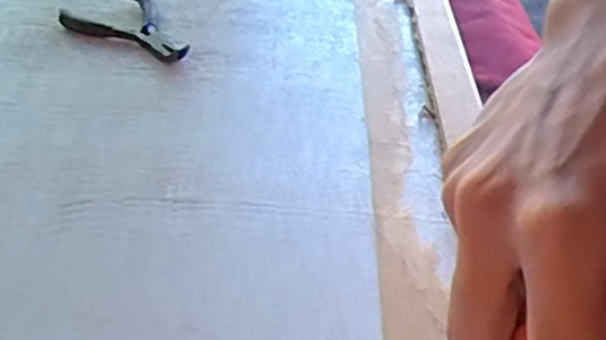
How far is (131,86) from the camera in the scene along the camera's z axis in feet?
1.329

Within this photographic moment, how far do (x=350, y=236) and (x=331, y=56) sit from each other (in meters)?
0.166

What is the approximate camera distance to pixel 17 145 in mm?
355

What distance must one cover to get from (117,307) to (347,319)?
0.280ft

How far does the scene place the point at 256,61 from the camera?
43.3 centimetres

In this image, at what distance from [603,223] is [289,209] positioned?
16.4 centimetres

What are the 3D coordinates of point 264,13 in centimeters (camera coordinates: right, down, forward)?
(-2.6, -10.8, 49.2)

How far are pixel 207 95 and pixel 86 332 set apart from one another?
17.1 cm

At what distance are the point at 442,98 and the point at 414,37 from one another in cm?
8.5

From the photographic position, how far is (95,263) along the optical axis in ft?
0.952

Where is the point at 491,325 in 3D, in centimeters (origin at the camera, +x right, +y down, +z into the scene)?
(5.4, 4.5, 20.8)

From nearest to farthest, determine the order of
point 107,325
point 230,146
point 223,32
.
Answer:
point 107,325, point 230,146, point 223,32

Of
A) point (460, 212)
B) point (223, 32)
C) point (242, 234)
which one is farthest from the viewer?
point (223, 32)

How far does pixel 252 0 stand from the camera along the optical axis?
513mm

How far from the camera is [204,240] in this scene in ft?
0.993

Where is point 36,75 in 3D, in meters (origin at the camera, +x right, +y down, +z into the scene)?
(-0.152, -0.054, 0.416)

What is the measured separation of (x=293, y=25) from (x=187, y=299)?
0.808 ft

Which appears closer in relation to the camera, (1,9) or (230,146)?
(230,146)

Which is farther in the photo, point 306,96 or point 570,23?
point 306,96

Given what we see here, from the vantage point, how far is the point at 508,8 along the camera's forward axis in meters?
0.511

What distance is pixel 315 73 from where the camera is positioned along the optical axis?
42.0 centimetres

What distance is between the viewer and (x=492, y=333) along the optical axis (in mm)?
209

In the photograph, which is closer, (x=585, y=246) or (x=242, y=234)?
(x=585, y=246)
